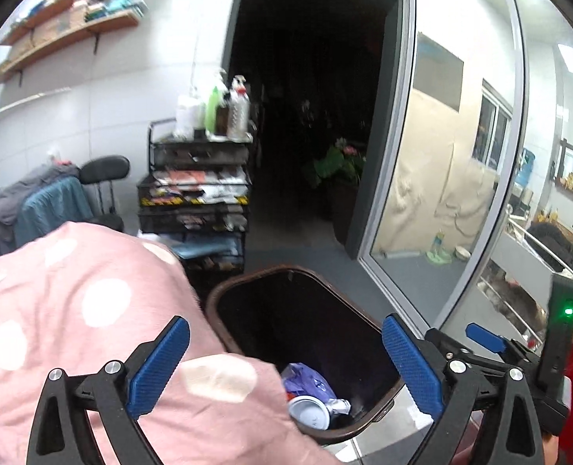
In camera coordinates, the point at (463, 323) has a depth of 33 in.
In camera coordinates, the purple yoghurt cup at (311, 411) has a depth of 14 in.
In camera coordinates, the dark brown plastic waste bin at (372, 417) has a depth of 8 in.
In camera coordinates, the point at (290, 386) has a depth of 17 in.
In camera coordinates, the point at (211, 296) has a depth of 14 in.
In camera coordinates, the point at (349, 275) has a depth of 61 in.
